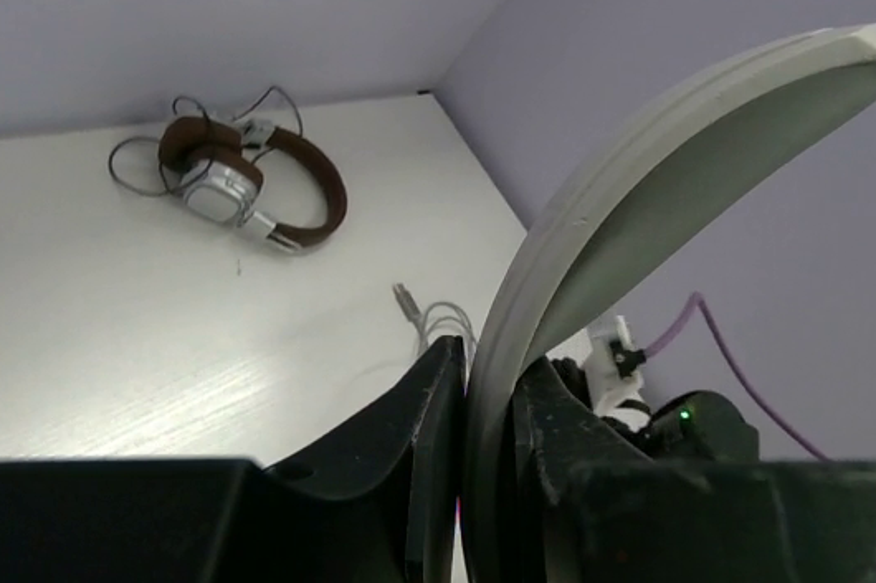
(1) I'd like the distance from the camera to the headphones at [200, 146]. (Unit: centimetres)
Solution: I'd estimate 62.7 cm.
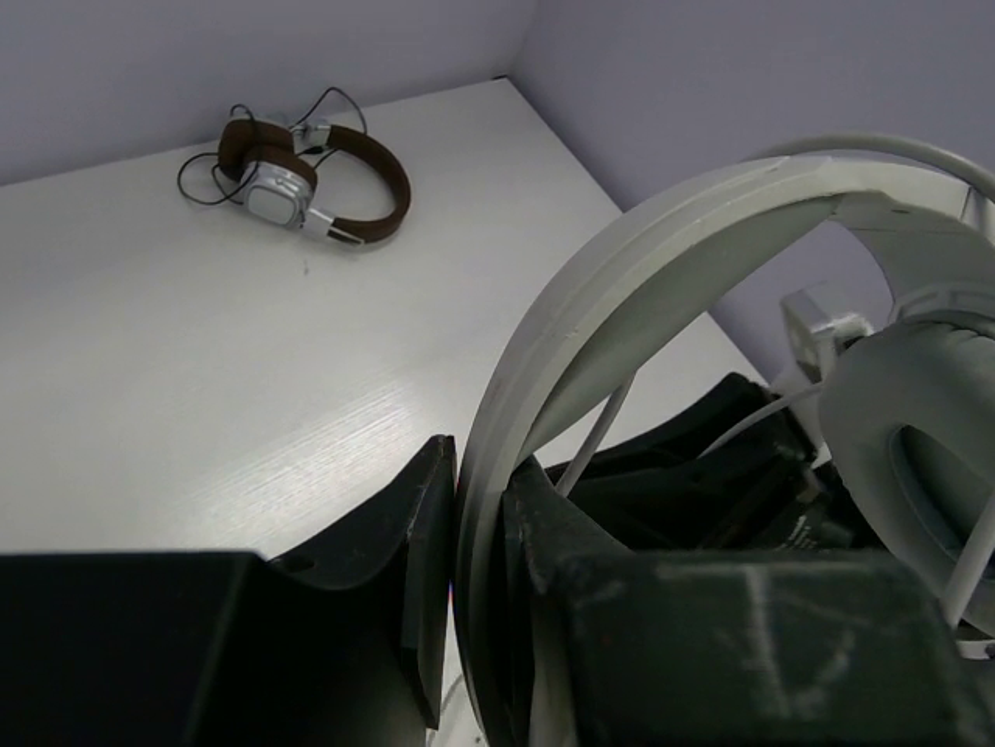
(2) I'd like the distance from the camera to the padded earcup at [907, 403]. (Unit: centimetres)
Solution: I'd estimate 15.4 cm.
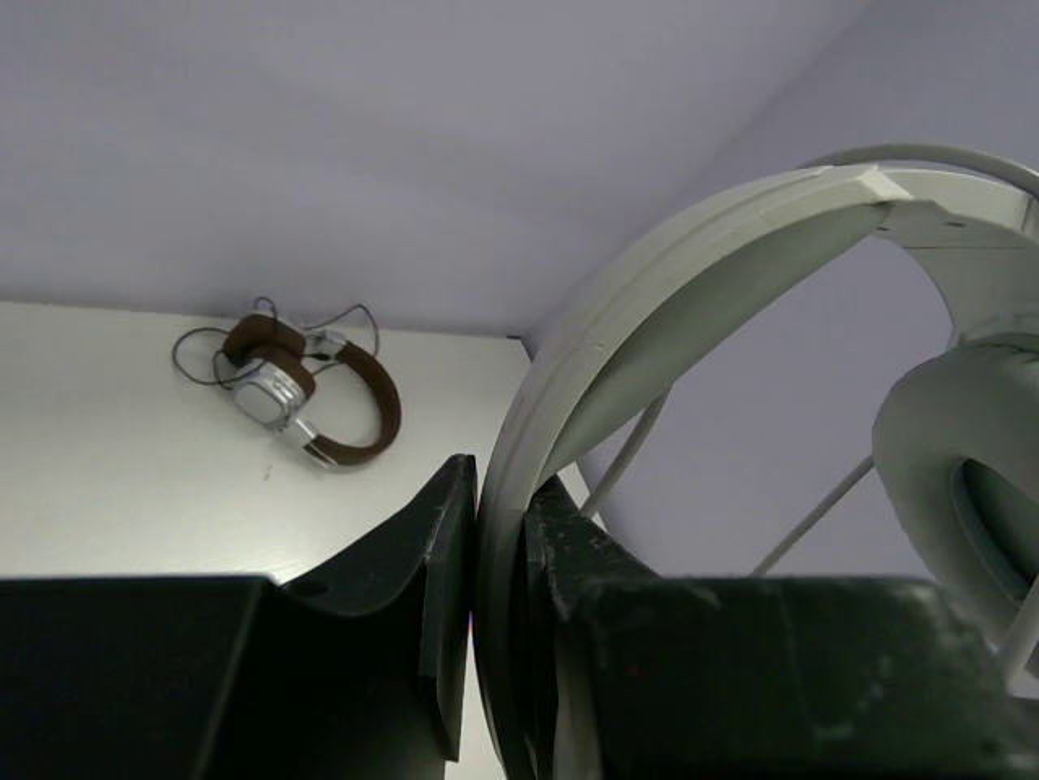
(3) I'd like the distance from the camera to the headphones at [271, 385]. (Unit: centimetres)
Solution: I'd estimate 60.0 cm.
